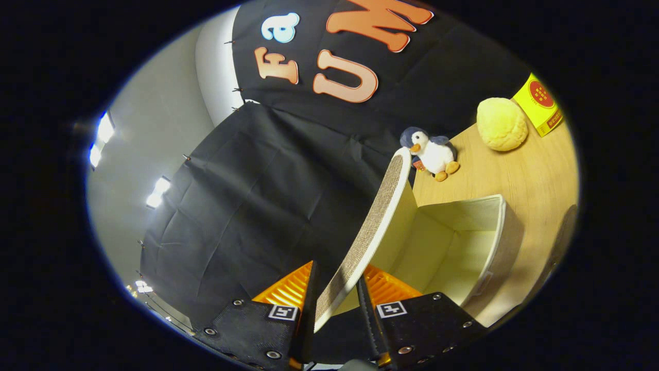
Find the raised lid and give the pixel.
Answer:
(378,216)

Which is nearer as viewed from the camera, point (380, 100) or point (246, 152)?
point (380, 100)

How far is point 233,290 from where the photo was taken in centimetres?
62.0

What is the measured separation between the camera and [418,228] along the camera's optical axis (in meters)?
0.28

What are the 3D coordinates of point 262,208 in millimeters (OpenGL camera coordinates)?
(-369, -99, -815)

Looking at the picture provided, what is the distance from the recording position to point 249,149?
0.91 m

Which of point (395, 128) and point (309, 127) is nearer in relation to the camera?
point (395, 128)

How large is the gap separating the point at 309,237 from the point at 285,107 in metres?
0.95

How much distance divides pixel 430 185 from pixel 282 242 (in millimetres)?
732

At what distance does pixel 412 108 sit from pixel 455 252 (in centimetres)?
64.8

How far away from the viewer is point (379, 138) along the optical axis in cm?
90.5

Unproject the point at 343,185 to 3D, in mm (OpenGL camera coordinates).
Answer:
(50, 46, -956)

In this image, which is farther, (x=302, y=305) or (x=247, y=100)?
(x=247, y=100)

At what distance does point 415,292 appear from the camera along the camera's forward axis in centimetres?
7.9

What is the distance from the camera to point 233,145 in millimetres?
896

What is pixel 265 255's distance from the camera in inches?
29.12

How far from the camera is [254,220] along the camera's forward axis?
0.78m

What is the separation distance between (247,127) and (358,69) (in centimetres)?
82.1
